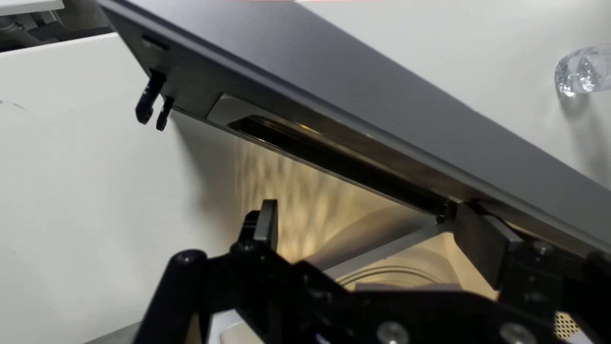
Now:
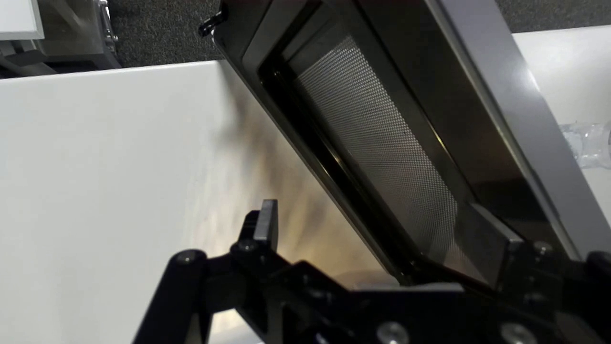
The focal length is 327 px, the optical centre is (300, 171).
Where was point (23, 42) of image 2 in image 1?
[43, 14]
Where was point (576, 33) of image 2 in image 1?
out of view
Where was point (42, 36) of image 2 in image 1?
[62, 5]
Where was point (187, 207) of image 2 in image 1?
[235, 156]
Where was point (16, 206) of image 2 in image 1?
[82, 165]
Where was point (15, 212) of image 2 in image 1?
[82, 171]
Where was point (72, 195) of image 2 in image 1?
[130, 152]
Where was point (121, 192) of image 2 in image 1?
[173, 146]
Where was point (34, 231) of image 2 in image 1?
[101, 188]
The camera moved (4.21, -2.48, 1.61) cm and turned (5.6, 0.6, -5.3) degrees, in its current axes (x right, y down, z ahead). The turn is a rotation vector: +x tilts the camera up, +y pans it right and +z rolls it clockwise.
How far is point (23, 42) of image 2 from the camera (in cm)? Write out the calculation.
Same point in image 1: (43, 14)
Lens distortion: small
Corrected for the turn = (43, 14) rotated by (-5.6, -0.6, 5.3) degrees = (63, 29)
Shift in x = 63 - 23 = 40 px
Pixels from centre = 63 - 300 = -237 px
Depth = (focal length * move right - pixels from centre * move ahead) / shift = (327 * 4.21 - (-237) * 1.61) / 40 = (1376.67 - (-381.57)) / 40 = 1758.24 / 40 = 44.0 cm
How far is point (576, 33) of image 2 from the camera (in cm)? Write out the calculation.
Same point in image 1: out of view, so can't triangulate
Depth by eye: about 51.6 cm
